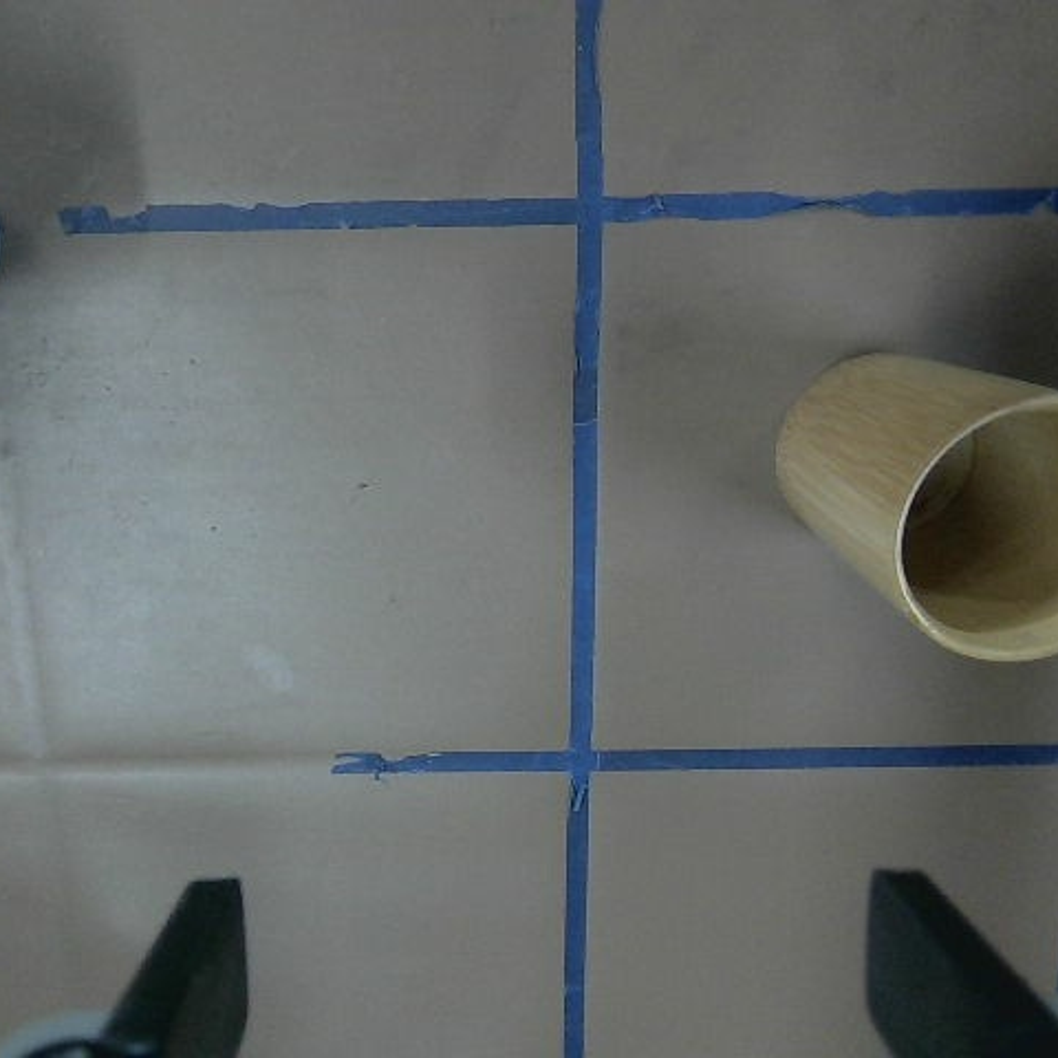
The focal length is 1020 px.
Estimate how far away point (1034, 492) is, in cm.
36.5
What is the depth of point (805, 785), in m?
0.462
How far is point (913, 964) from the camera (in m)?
0.132
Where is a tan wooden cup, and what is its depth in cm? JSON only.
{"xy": [975, 508], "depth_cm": 40.7}
